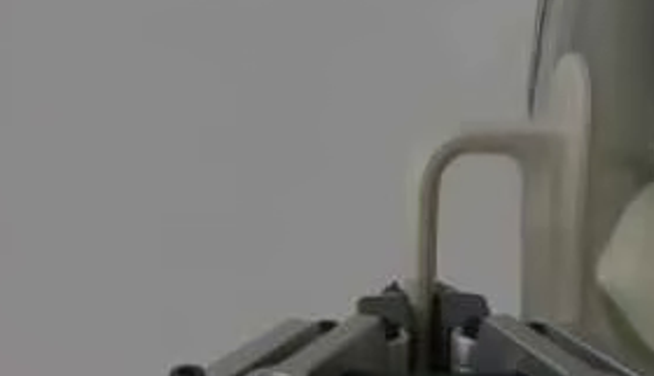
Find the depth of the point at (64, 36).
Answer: approximately 490 millimetres
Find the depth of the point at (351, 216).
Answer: approximately 509 millimetres
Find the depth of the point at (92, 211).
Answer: approximately 517 millimetres
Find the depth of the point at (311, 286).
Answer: approximately 519 millimetres
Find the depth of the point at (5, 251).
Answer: approximately 524 millimetres
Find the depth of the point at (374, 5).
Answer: approximately 482 millimetres
